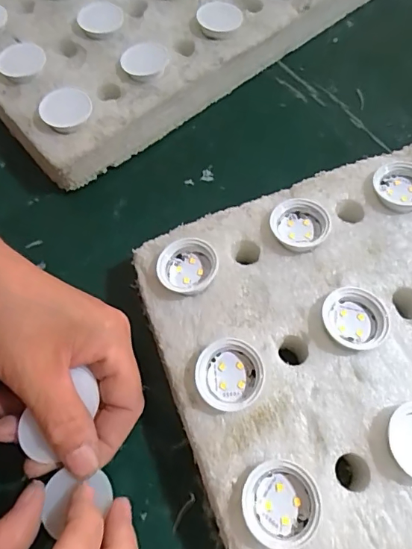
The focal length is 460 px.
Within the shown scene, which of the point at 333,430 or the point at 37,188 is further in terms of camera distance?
the point at 37,188

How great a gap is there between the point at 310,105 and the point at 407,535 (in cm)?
28.8

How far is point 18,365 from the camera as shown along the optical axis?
217mm

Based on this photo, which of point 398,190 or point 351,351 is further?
point 398,190

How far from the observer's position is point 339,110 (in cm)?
35.6

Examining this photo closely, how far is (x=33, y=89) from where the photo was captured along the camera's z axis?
1.054 feet

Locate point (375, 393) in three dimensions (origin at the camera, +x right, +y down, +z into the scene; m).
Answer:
(0.086, 0.059, 0.241)

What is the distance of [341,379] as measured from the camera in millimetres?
244

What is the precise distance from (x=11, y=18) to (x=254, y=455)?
0.362 metres

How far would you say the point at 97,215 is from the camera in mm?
325

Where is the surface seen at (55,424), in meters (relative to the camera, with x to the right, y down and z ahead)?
(-0.069, 0.067, 0.220)

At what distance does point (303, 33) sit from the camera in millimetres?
367

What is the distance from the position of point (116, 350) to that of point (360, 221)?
16.0 cm

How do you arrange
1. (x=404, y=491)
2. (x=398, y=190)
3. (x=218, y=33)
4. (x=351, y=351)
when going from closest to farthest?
(x=404, y=491)
(x=351, y=351)
(x=398, y=190)
(x=218, y=33)

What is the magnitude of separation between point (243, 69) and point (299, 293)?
0.198 metres

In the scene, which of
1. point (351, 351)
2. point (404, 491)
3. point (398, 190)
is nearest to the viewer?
point (404, 491)

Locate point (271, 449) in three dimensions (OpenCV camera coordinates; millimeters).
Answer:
(31, 83, 233)

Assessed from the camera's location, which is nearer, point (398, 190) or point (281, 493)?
point (281, 493)

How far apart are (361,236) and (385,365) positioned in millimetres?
74

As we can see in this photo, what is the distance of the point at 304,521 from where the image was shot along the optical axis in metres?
0.220

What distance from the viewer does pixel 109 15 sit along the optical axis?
1.131ft

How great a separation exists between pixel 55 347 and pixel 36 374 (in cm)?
1.5

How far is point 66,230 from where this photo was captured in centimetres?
32.4
